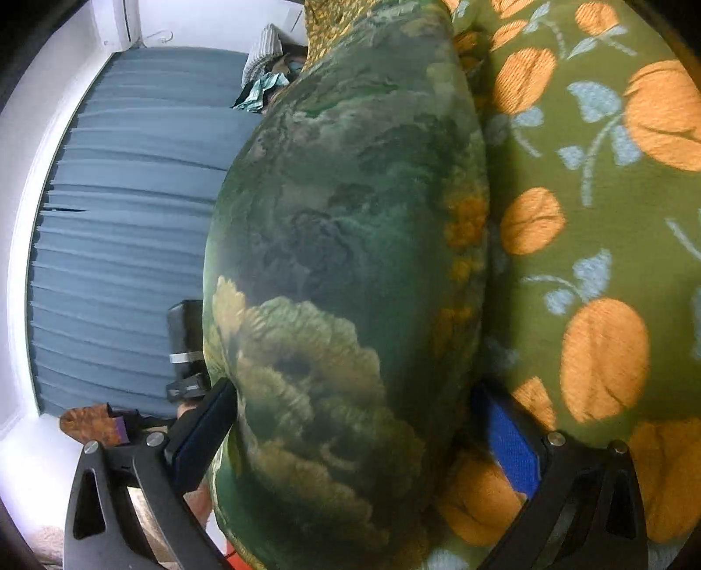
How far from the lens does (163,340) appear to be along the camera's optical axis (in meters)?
1.47

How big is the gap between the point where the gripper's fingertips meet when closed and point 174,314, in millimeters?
252

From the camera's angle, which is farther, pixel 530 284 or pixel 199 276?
pixel 199 276

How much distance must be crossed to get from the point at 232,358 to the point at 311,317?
0.125 ft

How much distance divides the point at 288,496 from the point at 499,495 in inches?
3.26

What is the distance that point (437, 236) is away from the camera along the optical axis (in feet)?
0.25

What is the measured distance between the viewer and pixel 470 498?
8.8cm

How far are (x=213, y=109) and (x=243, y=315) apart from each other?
206.4cm

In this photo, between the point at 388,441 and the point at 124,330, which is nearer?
the point at 388,441

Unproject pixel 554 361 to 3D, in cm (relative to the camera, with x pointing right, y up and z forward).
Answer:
(7.0, -2.1, 7.4)

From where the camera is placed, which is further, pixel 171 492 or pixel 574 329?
pixel 574 329

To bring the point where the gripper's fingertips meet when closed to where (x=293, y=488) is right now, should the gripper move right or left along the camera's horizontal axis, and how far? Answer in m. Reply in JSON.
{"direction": "left", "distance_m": 0.022}

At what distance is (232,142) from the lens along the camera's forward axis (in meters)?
1.46

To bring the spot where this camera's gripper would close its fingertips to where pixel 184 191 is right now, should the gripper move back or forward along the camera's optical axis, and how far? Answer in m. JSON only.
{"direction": "forward", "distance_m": 1.267}

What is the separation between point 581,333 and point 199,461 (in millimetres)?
133

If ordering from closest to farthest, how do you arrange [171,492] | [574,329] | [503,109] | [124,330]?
[171,492] < [574,329] < [503,109] < [124,330]

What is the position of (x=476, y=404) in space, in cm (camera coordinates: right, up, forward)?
(5.1, -4.3, 9.9)

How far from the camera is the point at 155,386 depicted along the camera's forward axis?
146.1 cm

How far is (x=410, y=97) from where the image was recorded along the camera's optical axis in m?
0.08

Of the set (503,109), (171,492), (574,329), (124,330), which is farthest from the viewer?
(124,330)

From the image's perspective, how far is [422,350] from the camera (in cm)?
7.6

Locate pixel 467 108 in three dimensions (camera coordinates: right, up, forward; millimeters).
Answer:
(45, 76, 80)

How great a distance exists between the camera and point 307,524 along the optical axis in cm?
7.1

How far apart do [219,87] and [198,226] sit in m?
1.16

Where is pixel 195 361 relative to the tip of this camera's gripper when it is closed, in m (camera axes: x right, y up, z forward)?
(-0.170, -0.027, 0.119)

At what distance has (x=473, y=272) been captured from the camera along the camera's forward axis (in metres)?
0.09

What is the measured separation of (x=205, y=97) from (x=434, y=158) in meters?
2.23
